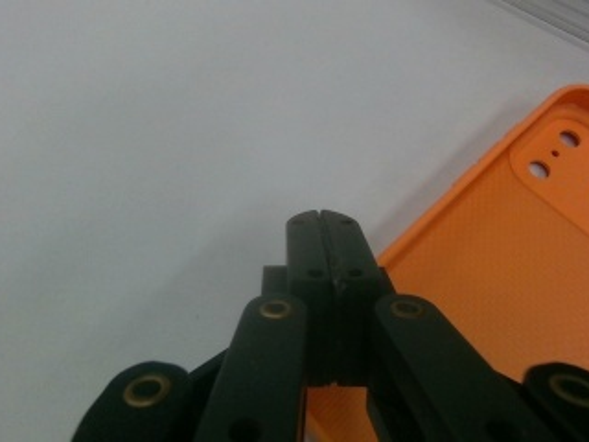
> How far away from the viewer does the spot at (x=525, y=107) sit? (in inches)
6.1 in.
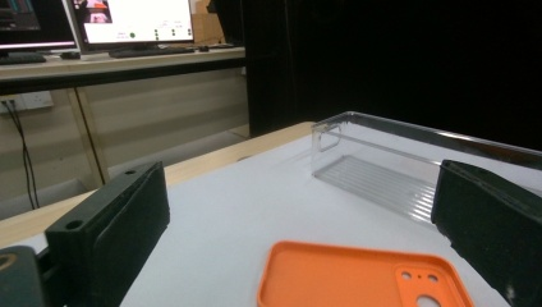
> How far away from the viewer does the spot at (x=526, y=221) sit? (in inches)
2.4 in.
